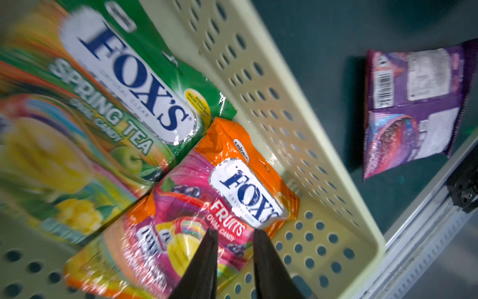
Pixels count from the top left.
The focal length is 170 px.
To line up with the gripper, should the pale yellow-green basket at <284, 91> travel right or left across the picture? Answer: left
Which horizontal direction in the frame leads the green Spring Tea packet at <124, 78> to the pale yellow-green basket at <284, 91>? Answer: right
